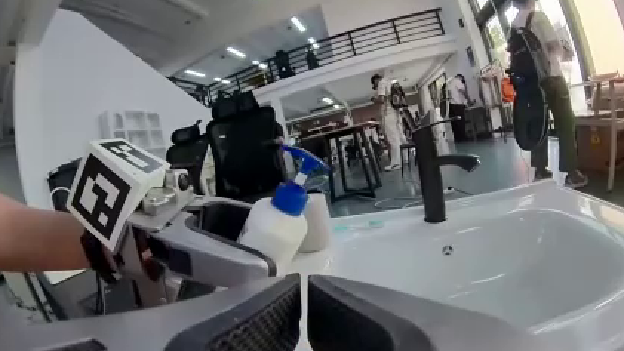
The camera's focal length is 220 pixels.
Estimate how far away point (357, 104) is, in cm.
774.8
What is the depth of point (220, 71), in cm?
776.9
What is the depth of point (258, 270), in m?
0.145
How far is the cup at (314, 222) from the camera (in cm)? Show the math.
True size ≈ 11.1 cm
Opposite edges: (314, 193), (314, 252)
Size in pixels = 252 − 193 = 59 px
Depth = focal length × true size / size in pixels = 220 × 11.1 / 59 = 41.4 cm
